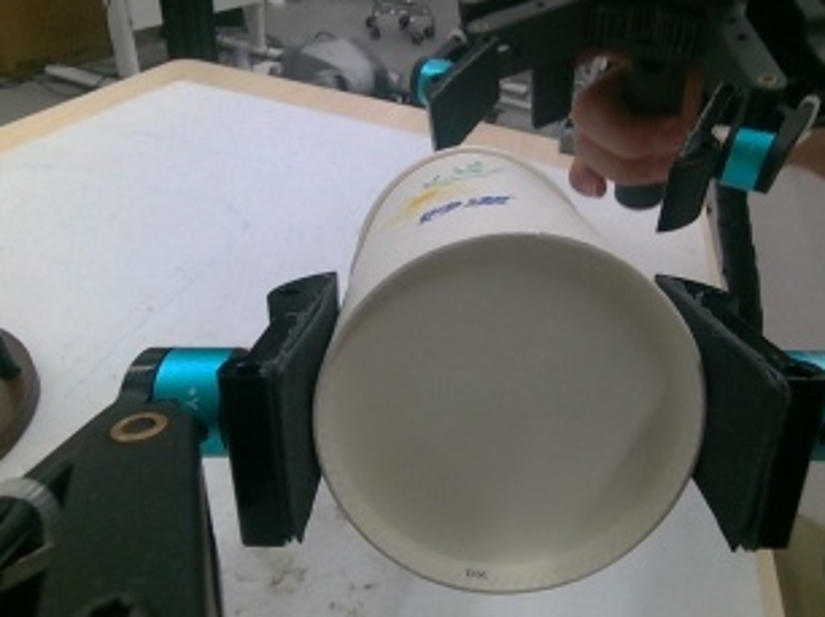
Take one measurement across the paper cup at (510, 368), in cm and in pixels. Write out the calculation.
True size ≈ 5.1 cm
Edge pixels: (352, 522), (621, 261)
Size in the image = √((621 - 352)² + (522 - 261)²) = 375 px
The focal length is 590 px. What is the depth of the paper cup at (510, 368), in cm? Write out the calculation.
Depth = focal length × true size / size in the image = 590 × 5.1 / 375 = 8.0 cm
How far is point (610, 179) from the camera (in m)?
0.26
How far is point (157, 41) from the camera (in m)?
2.46
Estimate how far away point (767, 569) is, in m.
0.23
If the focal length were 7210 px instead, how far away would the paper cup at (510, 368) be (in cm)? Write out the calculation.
Depth = focal length × true size / size in the image = 7210 × 5.1 / 375 = 98.1 cm
